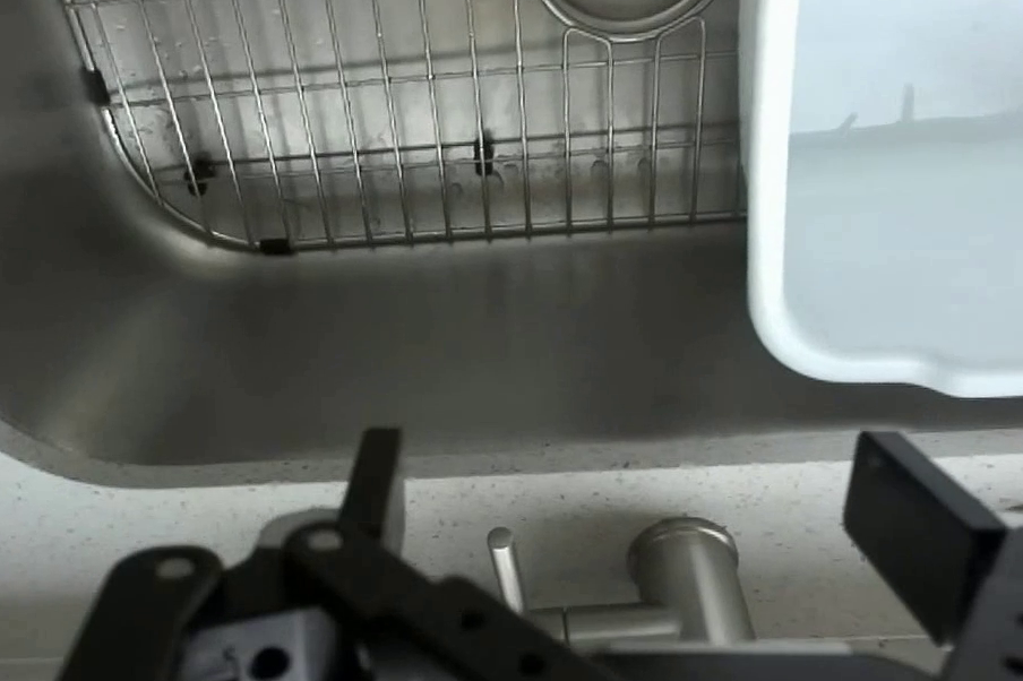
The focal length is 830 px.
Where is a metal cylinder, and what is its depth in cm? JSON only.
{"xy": [680, 552], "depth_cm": 38.8}
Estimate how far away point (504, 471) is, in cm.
39.1
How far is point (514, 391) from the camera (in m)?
0.444
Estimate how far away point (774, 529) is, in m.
0.401
